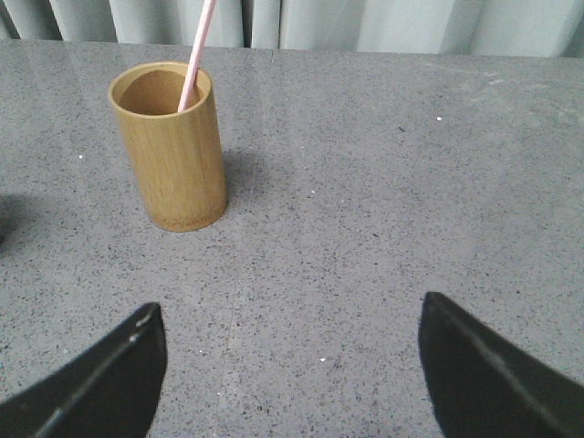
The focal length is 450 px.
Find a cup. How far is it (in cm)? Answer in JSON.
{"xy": [173, 148], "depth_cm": 34.0}
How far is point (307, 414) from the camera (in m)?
0.306
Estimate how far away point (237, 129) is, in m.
0.529
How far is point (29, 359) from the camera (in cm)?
33.0
